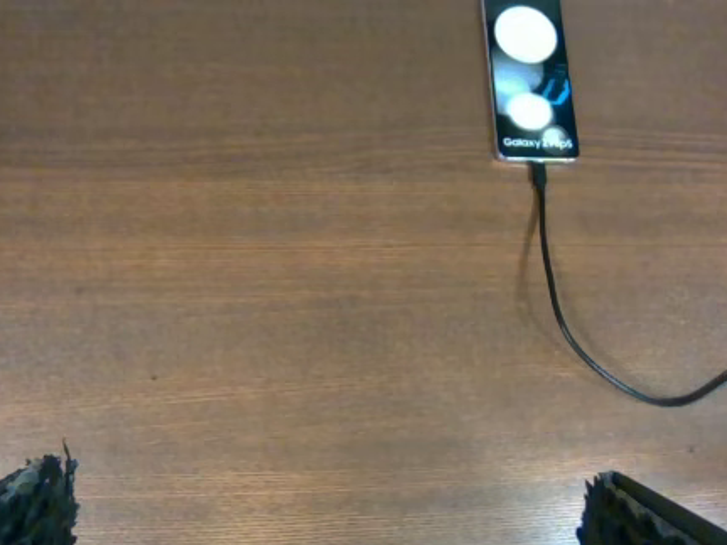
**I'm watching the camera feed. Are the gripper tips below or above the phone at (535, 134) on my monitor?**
In the picture, the gripper tips are below the phone at (535, 134).

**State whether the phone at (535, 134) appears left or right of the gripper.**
Right, no doubt.

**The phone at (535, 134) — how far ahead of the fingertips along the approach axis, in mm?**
Looks like 399 millimeters.

